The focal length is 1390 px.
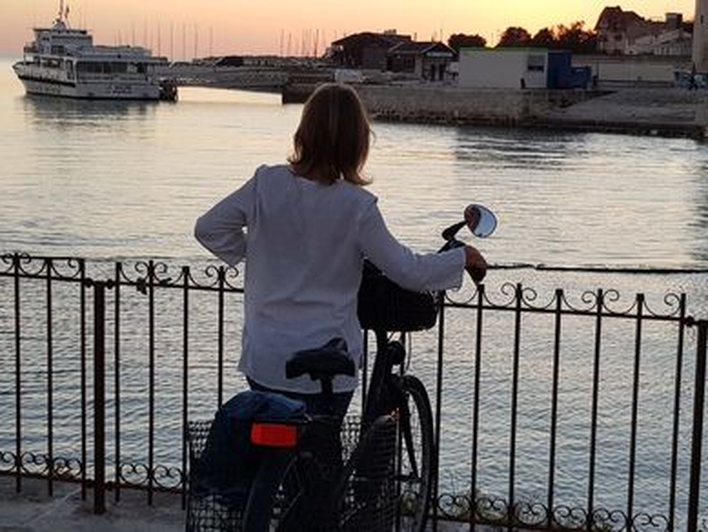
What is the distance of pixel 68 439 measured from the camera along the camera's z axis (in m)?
11.1

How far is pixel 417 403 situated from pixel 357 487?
80cm

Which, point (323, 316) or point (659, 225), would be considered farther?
point (659, 225)

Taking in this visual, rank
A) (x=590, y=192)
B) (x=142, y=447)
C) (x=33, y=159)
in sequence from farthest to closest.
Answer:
(x=33, y=159) → (x=590, y=192) → (x=142, y=447)

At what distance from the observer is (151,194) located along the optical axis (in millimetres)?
36156

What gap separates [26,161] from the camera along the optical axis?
156ft

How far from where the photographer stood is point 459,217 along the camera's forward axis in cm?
3278

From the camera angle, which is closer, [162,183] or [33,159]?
[162,183]

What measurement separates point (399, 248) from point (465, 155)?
52026 millimetres

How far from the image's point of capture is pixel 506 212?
33017 millimetres

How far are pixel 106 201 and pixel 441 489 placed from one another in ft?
82.0

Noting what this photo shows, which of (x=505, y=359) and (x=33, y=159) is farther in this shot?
(x=33, y=159)

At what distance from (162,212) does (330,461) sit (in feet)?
92.3

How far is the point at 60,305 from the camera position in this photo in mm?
18219

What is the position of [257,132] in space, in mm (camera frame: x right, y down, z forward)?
(-5205, -7218, 74691)

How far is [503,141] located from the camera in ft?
225

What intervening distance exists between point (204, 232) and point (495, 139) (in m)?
66.6

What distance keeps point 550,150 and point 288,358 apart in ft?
191

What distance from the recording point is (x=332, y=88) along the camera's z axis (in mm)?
4132

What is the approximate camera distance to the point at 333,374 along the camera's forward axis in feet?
12.7

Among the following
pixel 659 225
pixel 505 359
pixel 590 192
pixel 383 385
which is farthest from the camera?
pixel 590 192

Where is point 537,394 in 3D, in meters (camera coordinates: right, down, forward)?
(1.76, 1.23, 13.31)

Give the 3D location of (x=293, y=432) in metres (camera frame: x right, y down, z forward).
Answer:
(-0.16, 0.44, 3.67)
